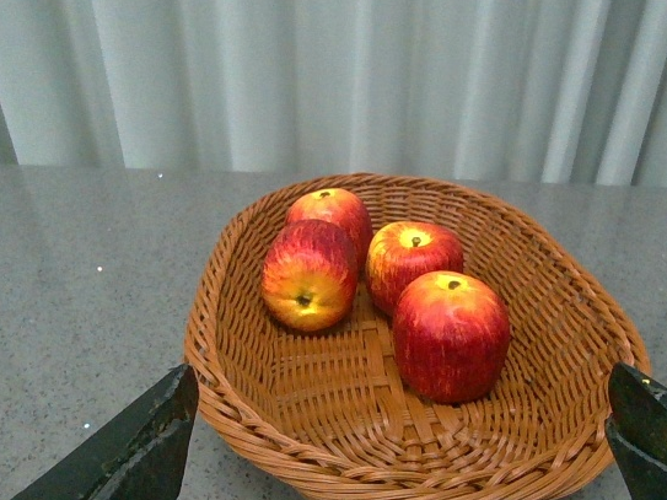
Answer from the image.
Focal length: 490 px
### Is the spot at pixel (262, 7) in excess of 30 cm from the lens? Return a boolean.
true

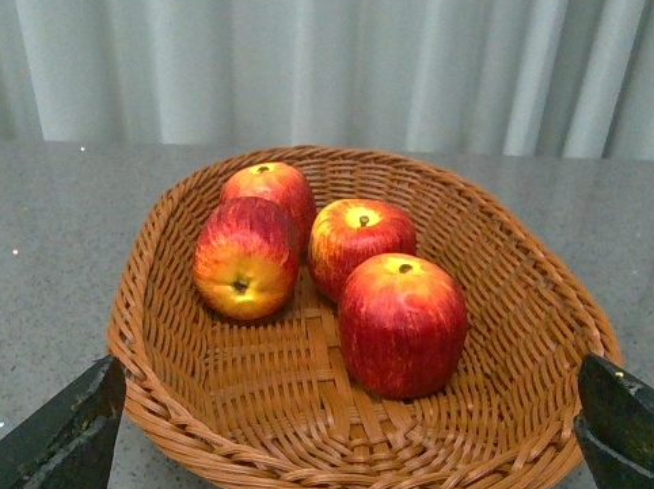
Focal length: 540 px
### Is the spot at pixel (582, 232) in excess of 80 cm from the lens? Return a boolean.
false

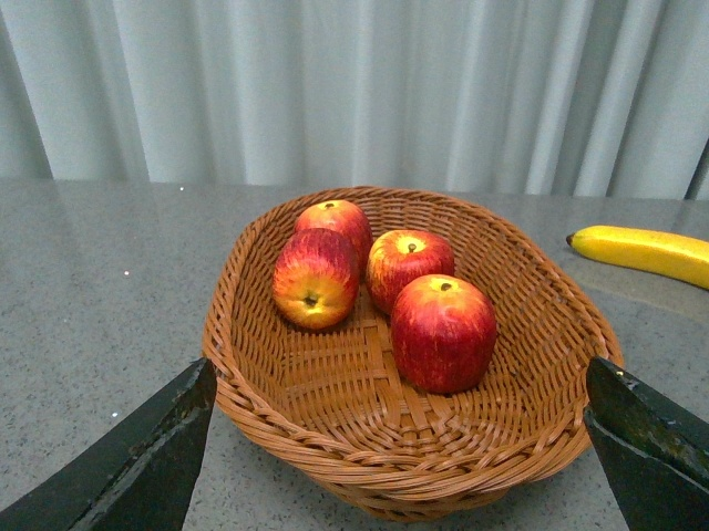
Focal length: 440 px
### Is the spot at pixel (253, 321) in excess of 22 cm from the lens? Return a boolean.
true

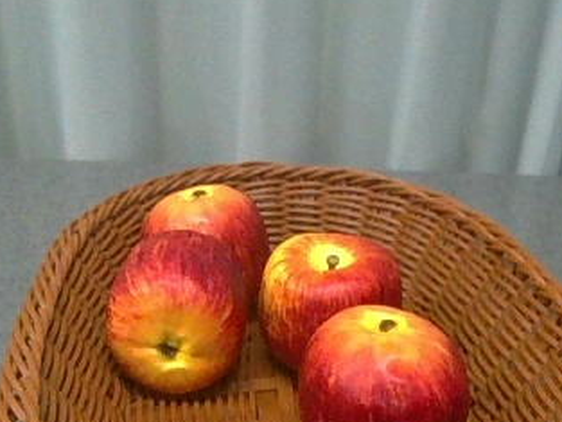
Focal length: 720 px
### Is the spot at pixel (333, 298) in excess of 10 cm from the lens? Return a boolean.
true

